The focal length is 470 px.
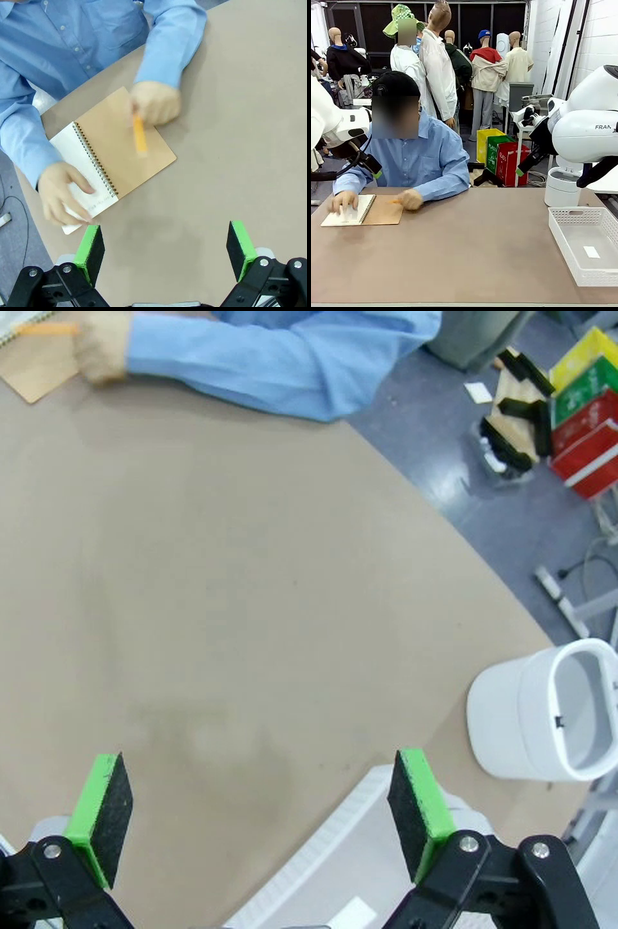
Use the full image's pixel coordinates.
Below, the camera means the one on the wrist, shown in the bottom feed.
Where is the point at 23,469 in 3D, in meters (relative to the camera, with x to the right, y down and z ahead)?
(-0.309, -0.170, 0.427)

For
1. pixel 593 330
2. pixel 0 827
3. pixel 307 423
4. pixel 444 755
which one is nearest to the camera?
pixel 0 827

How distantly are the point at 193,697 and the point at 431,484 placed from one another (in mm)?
1528

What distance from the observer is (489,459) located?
1.701 metres

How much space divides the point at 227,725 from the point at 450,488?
1.576m

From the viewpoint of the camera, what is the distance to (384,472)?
1.805 feet

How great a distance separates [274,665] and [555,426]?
2.161 metres

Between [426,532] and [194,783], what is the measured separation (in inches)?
15.03

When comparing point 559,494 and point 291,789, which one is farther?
point 559,494

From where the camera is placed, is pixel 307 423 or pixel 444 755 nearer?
pixel 444 755

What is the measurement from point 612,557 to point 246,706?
221.8 cm

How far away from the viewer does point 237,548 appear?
473mm

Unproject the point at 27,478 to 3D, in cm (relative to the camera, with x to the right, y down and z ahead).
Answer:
(-30.1, -15.8, 42.7)

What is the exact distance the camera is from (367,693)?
0.475 m

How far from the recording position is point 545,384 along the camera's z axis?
6.643ft

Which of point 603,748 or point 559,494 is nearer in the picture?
point 603,748

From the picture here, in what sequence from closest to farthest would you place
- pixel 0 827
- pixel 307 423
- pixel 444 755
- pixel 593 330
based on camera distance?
pixel 0 827 < pixel 444 755 < pixel 307 423 < pixel 593 330

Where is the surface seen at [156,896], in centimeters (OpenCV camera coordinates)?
(-13.8, 26.1, 36.8)

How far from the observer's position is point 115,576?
430 millimetres

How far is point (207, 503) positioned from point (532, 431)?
2005mm

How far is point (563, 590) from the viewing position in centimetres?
179.6

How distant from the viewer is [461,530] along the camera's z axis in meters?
1.693

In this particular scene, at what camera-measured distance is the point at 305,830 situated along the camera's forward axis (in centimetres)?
42.4
